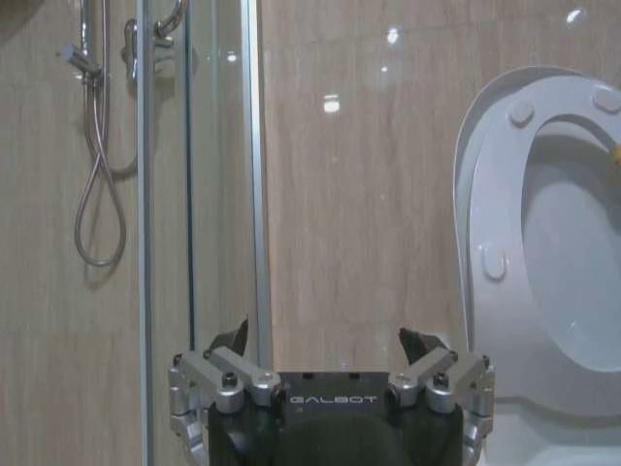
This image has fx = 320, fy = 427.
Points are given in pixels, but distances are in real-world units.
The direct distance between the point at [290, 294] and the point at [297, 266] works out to 5.8 cm.
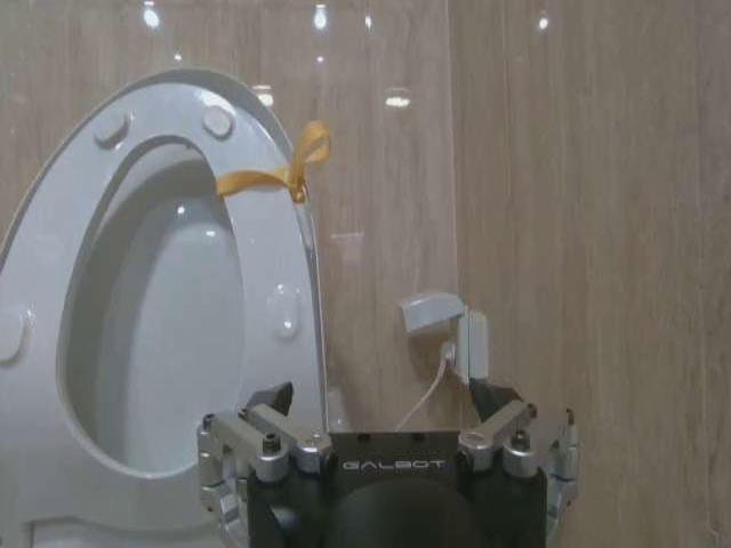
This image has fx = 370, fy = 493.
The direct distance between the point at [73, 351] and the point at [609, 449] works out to 59.4 cm.
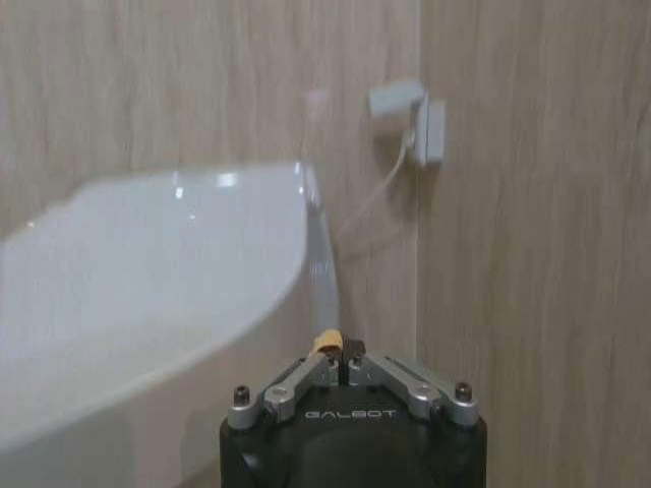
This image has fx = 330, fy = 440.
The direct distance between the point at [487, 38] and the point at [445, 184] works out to 23.6 cm.
